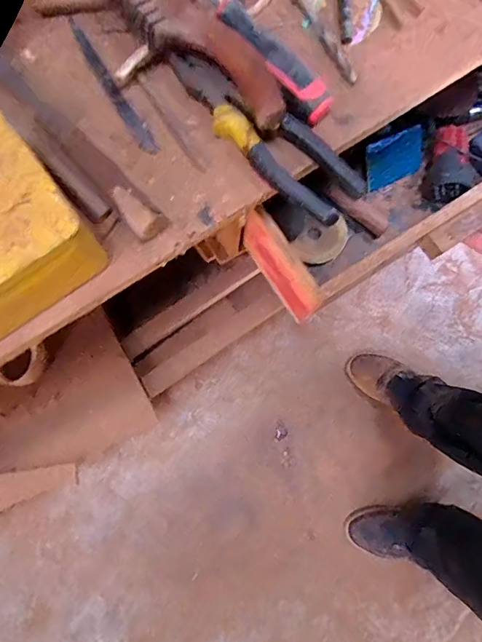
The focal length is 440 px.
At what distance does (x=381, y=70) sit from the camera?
374 mm

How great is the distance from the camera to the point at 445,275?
1051mm

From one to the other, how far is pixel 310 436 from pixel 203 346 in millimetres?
337

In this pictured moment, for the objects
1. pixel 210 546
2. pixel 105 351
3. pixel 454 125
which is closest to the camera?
pixel 454 125

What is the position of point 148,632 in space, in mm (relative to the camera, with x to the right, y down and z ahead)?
(-194, 651, 925)

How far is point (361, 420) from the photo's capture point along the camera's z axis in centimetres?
99.2

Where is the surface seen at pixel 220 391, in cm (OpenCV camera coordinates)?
(-4.5, 15.8, 99.5)

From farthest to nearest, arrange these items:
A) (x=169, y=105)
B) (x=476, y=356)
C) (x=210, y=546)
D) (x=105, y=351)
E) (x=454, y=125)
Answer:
(x=476, y=356), (x=210, y=546), (x=105, y=351), (x=454, y=125), (x=169, y=105)

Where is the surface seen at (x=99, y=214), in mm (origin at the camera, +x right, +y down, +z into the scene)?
(-107, -80, 334)

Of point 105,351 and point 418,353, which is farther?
point 418,353

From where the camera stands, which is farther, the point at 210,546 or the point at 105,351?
the point at 210,546

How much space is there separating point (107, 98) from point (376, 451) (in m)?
0.888

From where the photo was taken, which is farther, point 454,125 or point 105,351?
point 105,351

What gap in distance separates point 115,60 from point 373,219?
32.1 centimetres

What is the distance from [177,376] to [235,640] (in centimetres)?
56.4

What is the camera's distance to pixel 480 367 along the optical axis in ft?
3.372

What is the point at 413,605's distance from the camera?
946mm

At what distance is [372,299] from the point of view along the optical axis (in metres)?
1.036

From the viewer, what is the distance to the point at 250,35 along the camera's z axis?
340mm

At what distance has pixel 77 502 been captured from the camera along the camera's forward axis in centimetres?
94.4

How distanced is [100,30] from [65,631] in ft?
3.549

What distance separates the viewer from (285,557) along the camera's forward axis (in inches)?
37.42

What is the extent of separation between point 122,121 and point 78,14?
107 mm
